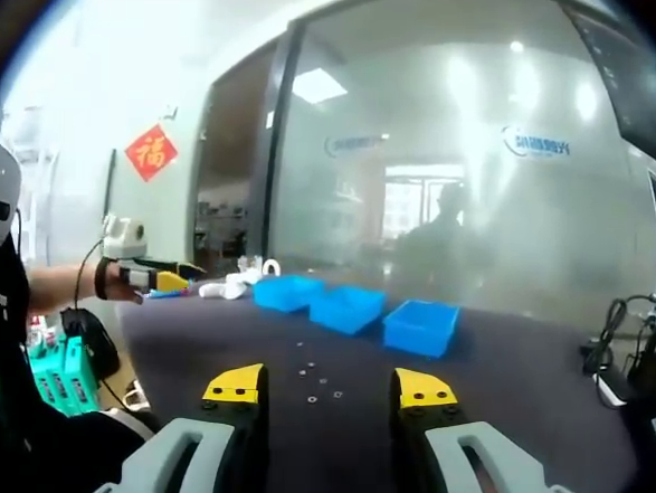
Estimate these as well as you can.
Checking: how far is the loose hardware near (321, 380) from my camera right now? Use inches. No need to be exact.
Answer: Roughly 11 in from the viewpoint.
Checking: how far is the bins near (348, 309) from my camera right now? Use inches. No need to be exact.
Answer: Roughly 17 in from the viewpoint.
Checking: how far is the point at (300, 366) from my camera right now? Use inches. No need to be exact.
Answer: Roughly 12 in from the viewpoint.
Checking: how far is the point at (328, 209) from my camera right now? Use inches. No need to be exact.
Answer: Roughly 35 in from the viewpoint.
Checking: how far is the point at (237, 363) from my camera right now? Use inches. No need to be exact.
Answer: Roughly 12 in from the viewpoint.
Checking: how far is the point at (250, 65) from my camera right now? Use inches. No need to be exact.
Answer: Roughly 50 in from the viewpoint.
